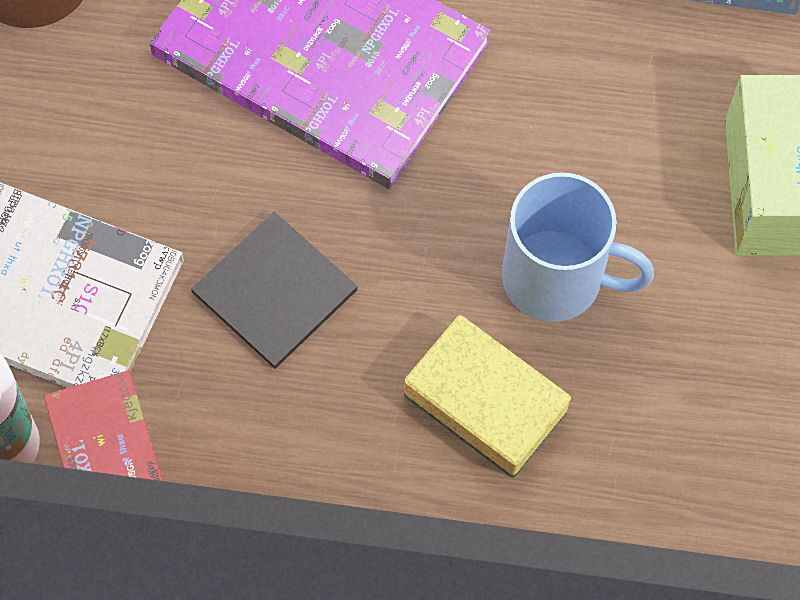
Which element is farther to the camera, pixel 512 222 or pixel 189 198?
pixel 189 198

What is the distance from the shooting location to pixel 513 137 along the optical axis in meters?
1.71

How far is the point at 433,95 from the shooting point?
66.82 inches

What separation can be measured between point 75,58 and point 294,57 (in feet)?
0.59

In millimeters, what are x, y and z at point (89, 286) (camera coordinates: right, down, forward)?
(-240, -10, 1637)

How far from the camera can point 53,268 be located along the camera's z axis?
1.64 meters

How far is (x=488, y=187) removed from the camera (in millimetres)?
1692

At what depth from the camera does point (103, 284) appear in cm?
163.8

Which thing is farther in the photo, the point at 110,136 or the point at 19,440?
the point at 110,136

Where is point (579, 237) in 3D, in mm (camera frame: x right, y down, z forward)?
(141, -49, 1668)

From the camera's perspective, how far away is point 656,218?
168.4cm

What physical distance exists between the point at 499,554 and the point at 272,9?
726mm

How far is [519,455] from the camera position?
1574 millimetres

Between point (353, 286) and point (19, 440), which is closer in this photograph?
point (19, 440)

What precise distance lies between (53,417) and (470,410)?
32.3 cm

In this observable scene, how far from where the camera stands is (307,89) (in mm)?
1698

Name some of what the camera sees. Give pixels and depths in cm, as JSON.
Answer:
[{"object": "sponge", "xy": [486, 396], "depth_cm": 159.0}, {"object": "mug", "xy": [564, 237], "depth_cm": 167.3}]

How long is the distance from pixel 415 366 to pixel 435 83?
24.6cm
